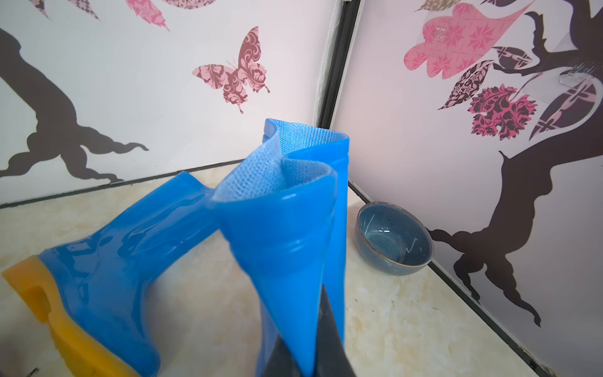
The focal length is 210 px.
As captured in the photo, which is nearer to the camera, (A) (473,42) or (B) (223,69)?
(A) (473,42)

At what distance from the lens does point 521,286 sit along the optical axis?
14.70 inches

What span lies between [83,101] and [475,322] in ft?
2.595

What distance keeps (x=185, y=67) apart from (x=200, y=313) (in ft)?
1.468

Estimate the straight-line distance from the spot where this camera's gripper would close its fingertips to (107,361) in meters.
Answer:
0.221

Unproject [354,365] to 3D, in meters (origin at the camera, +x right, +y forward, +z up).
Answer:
(0.069, 0.285, -0.231)

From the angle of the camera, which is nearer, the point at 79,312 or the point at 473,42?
the point at 79,312

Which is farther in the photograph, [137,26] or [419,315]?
[137,26]

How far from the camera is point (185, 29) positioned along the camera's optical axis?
0.423 metres

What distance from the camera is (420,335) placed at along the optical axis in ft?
1.071

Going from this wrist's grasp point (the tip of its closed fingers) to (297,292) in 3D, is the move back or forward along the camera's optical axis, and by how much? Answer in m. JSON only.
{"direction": "back", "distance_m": 0.034}

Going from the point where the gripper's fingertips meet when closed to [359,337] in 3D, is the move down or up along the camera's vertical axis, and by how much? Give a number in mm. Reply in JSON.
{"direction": "down", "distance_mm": 162}

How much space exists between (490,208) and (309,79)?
53.1 cm

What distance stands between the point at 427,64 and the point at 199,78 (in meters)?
0.493

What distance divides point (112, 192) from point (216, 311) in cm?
33.4

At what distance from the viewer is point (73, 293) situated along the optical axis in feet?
0.760

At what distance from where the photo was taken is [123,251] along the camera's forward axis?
30.7cm

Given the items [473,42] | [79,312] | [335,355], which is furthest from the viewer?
[473,42]

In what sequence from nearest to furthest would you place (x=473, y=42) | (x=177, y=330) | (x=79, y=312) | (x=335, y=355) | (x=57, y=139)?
(x=335, y=355) → (x=79, y=312) → (x=177, y=330) → (x=473, y=42) → (x=57, y=139)

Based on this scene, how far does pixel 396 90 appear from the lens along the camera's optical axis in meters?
0.505

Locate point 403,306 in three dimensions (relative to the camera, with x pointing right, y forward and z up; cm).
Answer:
(16.9, 35.6, -19.5)

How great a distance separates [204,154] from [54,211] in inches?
11.32

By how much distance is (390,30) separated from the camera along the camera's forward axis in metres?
0.488

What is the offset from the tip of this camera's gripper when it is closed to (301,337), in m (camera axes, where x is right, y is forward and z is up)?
(-0.001, -0.031, 0.007)

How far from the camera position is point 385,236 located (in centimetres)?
45.5

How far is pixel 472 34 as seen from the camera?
365mm

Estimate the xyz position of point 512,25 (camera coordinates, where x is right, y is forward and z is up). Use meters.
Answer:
(0.320, 0.322, 0.225)
